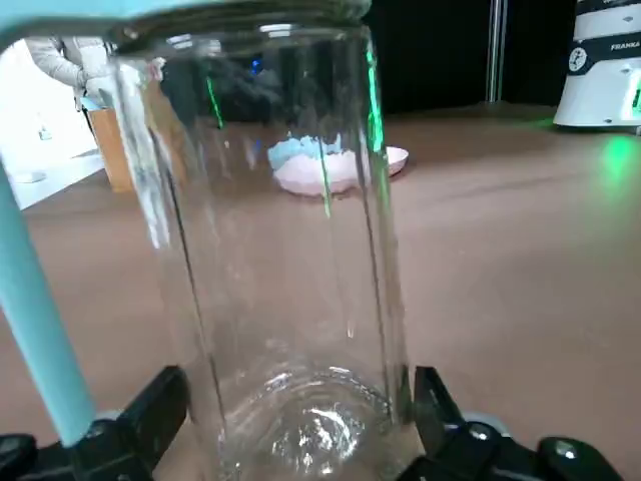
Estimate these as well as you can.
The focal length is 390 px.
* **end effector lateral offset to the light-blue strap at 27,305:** left: 2.3 inches
